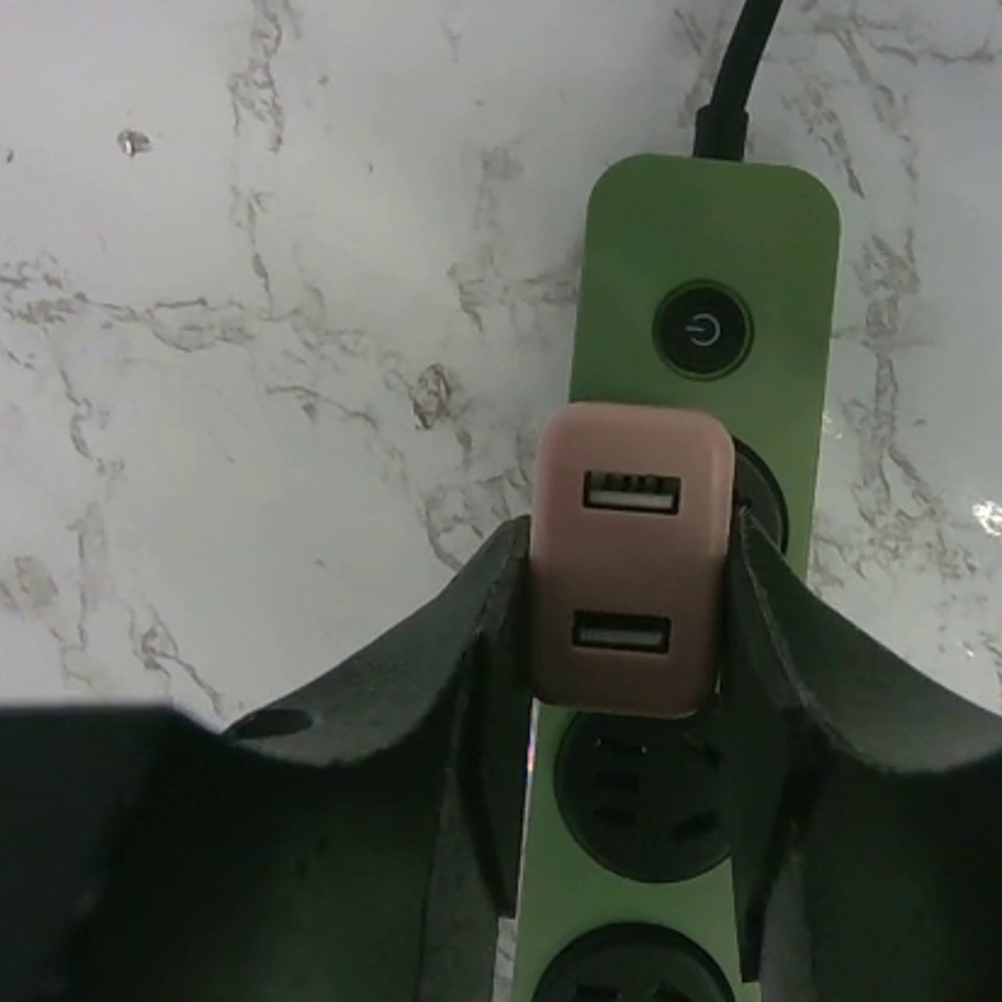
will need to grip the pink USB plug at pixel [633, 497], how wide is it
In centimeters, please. approx. 2.5 cm
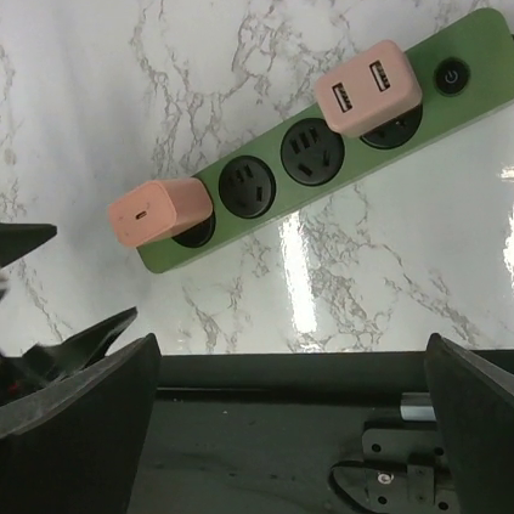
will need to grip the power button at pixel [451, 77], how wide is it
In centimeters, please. approx. 1.6 cm
